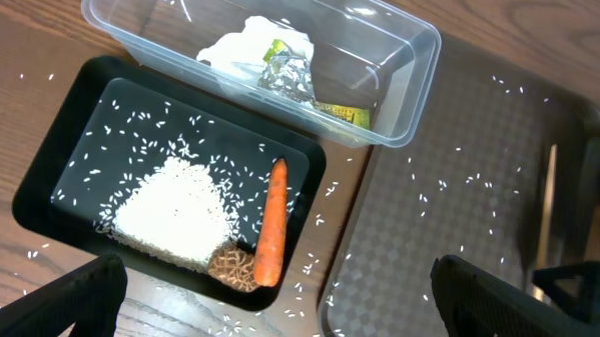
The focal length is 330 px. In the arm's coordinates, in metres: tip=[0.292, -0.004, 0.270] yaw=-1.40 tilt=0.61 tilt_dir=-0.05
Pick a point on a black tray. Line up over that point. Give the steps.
Black tray: pixel (113, 85)
Spot straight below the gripper: (243, 220)
Offset right in the image: about -0.149 m
Offset up in the image: about 0.149 m
Image right, in the arm's axes = (cos(yaw), sin(yaw)) = (cos(-1.40), sin(-1.40)) = (0.170, -0.985)
Image up, in the arm's axes = (-sin(yaw), cos(yaw)) = (0.985, 0.170)
Move = offset right * image right + offset up * image up = -0.149 * (0.170, -0.985) + 0.149 * (0.985, 0.170) = (0.121, 0.172) m
Goal = tip + move = (0.292, -0.004) + (0.121, 0.172) = (0.413, 0.168) m
Length of the move = sqrt(0.121^2 + 0.172^2) = 0.210 m
Lined up to begin with (within 0.02 m)? 0.210 >= 0.02, so no
